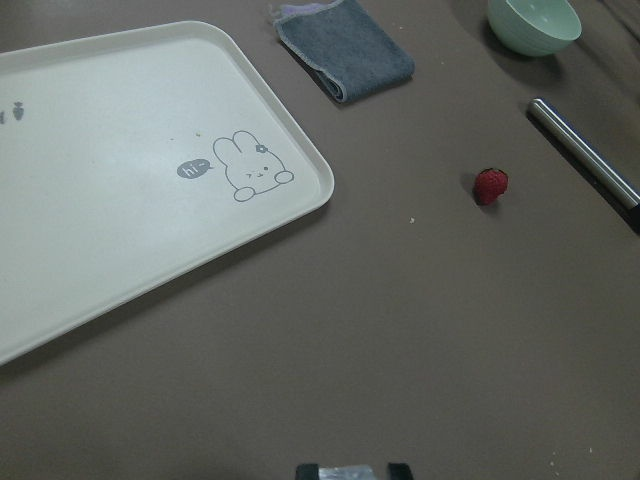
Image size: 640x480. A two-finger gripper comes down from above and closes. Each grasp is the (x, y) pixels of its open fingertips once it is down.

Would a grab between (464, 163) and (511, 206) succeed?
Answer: Yes

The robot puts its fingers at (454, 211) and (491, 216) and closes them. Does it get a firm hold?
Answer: No

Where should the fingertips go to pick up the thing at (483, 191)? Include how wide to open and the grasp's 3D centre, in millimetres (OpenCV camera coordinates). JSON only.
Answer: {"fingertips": [[479, 163], [490, 217]], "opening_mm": 67, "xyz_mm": [166, -54, 471]}

